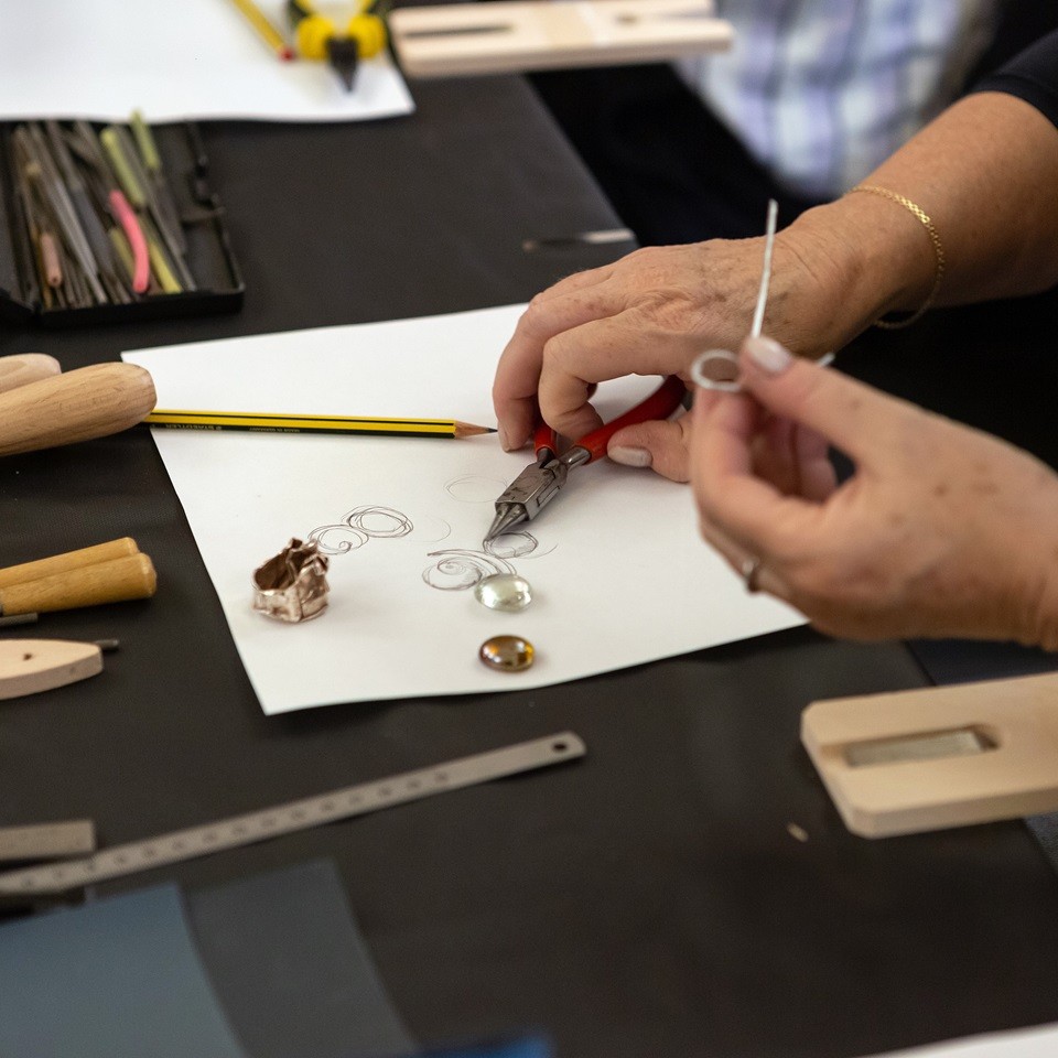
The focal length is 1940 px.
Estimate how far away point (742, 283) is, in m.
0.862
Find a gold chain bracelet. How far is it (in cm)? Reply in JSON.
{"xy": [931, 239], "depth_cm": 92.9}
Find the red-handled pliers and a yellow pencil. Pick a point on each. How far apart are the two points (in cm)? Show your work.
Red-handled pliers: pixel (573, 456), depth ≈ 84.6 cm
Yellow pencil: pixel (309, 424), depth ≈ 86.5 cm
Difference across the image ≈ 11.8 cm
Depth difference = 86.5 - 84.6 = 1.9 cm
Total distance = sqrt(difference across the image^2 + depth difference^2) = sqrt(11.8^2 + 1.9^2) = 12.0 cm
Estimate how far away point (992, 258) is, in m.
0.967
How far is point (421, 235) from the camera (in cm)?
102.9
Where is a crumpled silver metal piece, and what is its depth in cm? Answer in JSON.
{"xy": [292, 583], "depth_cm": 76.2}
